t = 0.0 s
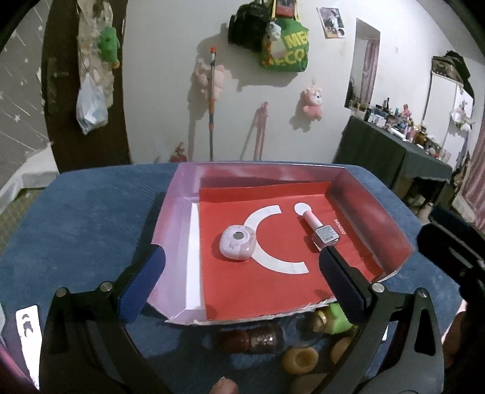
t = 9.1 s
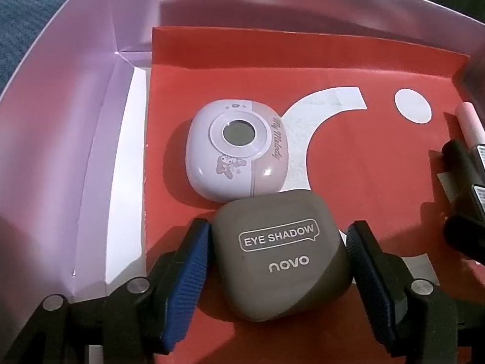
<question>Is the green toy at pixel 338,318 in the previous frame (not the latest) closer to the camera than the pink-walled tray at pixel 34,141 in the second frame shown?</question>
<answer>No.</answer>
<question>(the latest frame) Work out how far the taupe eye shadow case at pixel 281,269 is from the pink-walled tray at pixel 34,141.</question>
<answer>102 mm.</answer>
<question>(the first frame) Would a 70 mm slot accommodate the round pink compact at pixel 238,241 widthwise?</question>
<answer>Yes.</answer>
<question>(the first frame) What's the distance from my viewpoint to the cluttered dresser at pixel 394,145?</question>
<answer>886 mm.</answer>
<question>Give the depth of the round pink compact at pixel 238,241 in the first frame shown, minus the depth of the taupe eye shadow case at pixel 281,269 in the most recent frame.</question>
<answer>128 mm.</answer>
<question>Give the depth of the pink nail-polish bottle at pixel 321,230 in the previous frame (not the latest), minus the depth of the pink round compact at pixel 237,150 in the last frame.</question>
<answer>132 mm.</answer>
